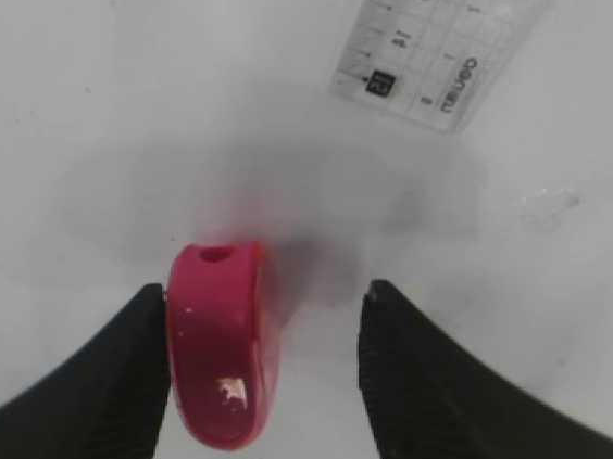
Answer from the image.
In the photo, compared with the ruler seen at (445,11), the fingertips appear lower.
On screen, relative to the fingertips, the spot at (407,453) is lower.
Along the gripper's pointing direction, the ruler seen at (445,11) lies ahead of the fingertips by 0.014 metres.
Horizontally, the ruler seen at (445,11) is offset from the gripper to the right.
